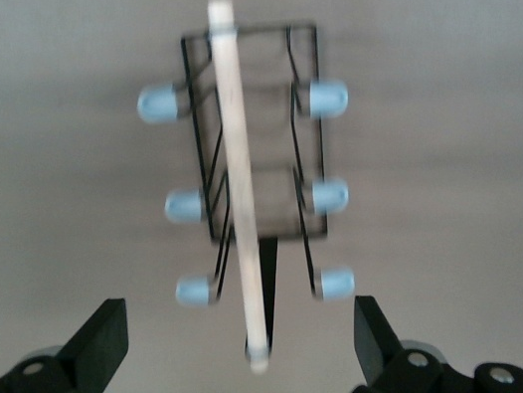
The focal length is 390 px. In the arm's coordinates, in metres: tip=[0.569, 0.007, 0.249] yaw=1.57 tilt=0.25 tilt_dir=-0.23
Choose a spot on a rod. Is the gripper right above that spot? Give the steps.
Rod: pixel (241, 214)
Going straight down, the gripper lands at: (256, 218)
Error right in the picture ≈ -0.009 m
Error up in the picture ≈ 0.003 m
Picture right, in the arm's axes = (cos(yaw), sin(yaw)) = (cos(1.57), sin(1.57)) = (0.001, 1.000)
Picture up, in the arm's axes = (-sin(yaw), cos(yaw)) = (-1.000, 0.001)
Move = error right × picture right + error up × picture up = -0.009 × (0.001, 1.000) + 0.003 × (-1.000, 0.001) = (-0.003, -0.009) m
Target = tip + move = (0.569, 0.007) + (-0.003, -0.009) = (0.566, -0.002) m
Distance to move = √((-0.003)² + (-0.009)²) = 0.009 m
Lined up (within 0.02 m)? 0.009 < 0.02, so yes
